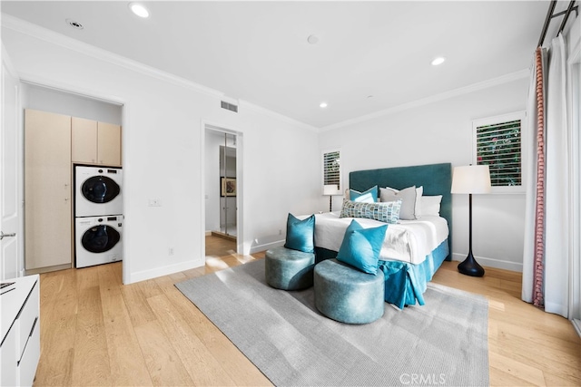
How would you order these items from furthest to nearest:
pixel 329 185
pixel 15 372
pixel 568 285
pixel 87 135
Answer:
pixel 329 185 > pixel 87 135 > pixel 568 285 > pixel 15 372

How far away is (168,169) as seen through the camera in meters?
2.96

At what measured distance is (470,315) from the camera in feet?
6.32

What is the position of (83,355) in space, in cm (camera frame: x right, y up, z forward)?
(-144, -114, 151)

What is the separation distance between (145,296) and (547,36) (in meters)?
4.99

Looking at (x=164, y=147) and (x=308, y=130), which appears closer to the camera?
(x=164, y=147)

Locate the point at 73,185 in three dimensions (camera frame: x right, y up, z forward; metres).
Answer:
(-3.24, 0.12, 3.21)

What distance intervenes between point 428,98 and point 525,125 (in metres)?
1.31

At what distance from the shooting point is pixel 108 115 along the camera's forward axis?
3725 mm

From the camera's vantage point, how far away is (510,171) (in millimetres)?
3016

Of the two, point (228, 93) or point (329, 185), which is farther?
point (329, 185)

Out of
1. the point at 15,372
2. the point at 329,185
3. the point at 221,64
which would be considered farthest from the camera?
the point at 329,185

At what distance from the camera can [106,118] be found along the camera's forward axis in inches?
147

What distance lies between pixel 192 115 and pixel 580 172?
4206 mm

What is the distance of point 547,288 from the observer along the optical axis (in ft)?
6.44

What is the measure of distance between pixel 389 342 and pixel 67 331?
2554 millimetres

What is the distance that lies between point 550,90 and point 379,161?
8.05 ft

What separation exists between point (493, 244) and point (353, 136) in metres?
2.97

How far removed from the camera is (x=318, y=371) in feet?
4.49

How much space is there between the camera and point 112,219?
348 cm

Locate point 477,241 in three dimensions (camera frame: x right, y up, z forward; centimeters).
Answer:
(281, -73, 325)

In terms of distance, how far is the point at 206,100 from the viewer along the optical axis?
3.33 m

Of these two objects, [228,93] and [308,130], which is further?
[308,130]
